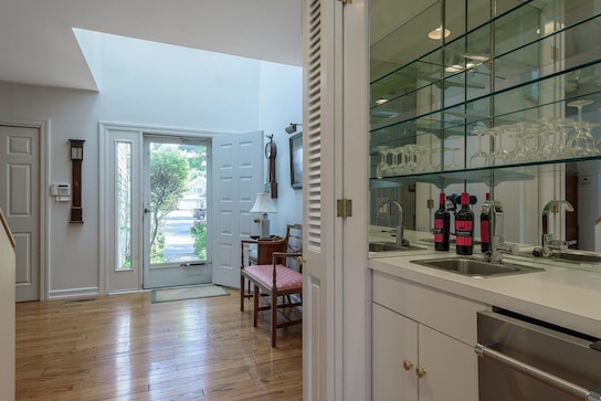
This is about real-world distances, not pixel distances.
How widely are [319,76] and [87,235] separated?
4.00 metres

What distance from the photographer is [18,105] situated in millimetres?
4178

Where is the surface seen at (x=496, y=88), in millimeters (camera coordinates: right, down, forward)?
(1031, -586, 1830)

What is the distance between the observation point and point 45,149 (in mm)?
4255

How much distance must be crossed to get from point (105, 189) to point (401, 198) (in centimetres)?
384

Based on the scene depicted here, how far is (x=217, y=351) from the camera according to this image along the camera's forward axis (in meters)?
2.82

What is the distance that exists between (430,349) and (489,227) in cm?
72

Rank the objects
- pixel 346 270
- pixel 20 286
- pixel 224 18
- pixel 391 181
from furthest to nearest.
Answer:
pixel 20 286 → pixel 224 18 → pixel 391 181 → pixel 346 270

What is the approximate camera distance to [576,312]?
34.2 inches

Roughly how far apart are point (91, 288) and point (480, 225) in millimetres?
4444

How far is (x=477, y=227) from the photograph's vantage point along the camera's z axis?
1.99 metres

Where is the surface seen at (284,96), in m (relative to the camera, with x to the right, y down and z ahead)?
(-0.19, -1.28, 4.39)

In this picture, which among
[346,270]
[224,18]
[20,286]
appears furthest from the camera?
[20,286]

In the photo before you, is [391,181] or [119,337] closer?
[391,181]

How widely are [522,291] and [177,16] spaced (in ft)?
9.08

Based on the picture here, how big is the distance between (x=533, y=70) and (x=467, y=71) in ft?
1.21

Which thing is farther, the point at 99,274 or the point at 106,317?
the point at 99,274

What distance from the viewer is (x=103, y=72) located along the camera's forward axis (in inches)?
174

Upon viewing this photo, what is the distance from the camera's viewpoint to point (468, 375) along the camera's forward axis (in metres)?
1.12

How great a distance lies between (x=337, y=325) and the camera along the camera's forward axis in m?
1.55

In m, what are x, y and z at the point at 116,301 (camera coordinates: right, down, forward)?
(-2.15, 1.18, 4.25)

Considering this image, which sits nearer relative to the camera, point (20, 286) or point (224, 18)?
point (224, 18)

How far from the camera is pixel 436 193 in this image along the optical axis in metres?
2.14
